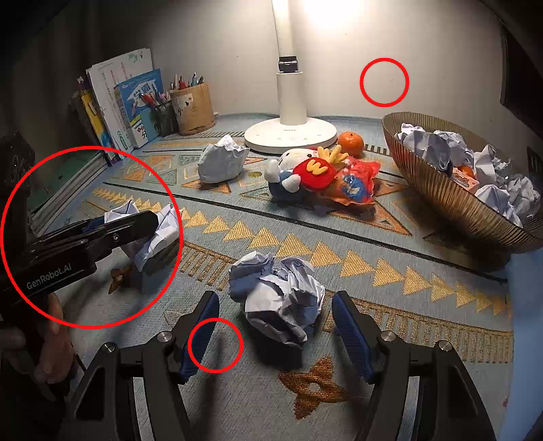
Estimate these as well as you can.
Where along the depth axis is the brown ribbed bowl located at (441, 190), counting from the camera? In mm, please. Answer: approximately 121 mm
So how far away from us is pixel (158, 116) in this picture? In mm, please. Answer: approximately 445 mm
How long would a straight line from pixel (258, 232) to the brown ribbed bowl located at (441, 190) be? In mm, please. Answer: approximately 164 mm
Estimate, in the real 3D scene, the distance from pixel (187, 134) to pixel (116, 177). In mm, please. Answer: approximately 198 mm
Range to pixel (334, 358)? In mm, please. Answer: approximately 113 mm
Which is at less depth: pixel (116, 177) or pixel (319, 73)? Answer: pixel (319, 73)
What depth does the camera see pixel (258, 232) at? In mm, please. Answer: approximately 191 mm
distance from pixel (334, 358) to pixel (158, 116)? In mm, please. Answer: approximately 648 mm
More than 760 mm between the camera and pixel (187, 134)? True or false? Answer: false
